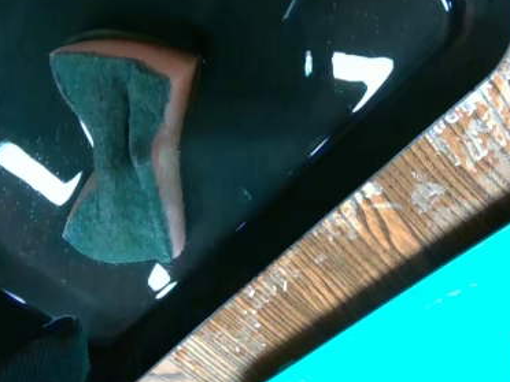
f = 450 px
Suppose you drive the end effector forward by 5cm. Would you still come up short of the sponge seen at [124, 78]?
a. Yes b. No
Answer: a.
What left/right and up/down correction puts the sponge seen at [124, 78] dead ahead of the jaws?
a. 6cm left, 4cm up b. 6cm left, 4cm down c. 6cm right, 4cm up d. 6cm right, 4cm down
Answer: a.
